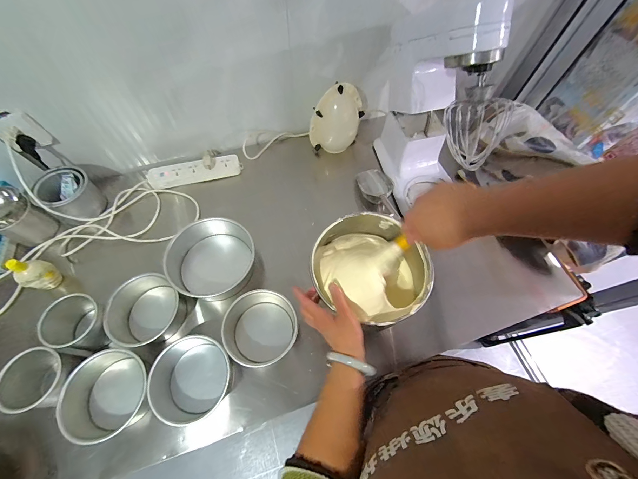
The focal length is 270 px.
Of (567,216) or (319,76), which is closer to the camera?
(567,216)

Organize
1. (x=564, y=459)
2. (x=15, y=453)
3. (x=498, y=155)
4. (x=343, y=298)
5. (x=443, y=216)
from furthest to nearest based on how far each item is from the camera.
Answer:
(x=498, y=155), (x=15, y=453), (x=343, y=298), (x=443, y=216), (x=564, y=459)

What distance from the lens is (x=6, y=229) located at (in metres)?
0.655

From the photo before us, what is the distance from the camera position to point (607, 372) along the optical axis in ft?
4.474

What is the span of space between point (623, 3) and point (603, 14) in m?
0.047

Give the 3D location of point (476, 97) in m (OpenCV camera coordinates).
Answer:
(0.315, -0.284, 0.549)

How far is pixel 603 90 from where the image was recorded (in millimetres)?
904

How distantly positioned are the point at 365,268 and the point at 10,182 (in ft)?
3.171

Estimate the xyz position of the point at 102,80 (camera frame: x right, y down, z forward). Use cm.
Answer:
(-50.5, -36.9, 63.9)

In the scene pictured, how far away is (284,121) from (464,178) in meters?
0.594

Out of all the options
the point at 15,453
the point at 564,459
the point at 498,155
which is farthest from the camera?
the point at 498,155

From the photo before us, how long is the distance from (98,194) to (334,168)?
73.6 centimetres

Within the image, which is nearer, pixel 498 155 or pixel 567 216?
pixel 567 216

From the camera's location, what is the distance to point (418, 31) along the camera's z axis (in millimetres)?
743

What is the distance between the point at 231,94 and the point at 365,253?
607 mm

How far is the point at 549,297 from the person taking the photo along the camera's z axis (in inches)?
30.54

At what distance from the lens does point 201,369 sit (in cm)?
60.8

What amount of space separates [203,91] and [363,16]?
464 millimetres

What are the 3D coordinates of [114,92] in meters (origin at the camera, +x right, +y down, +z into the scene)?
(-0.500, -0.357, 0.669)

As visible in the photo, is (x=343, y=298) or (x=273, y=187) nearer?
(x=343, y=298)

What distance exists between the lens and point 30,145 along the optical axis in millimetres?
681

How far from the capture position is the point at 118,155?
0.793m

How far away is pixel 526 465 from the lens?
0.696 feet
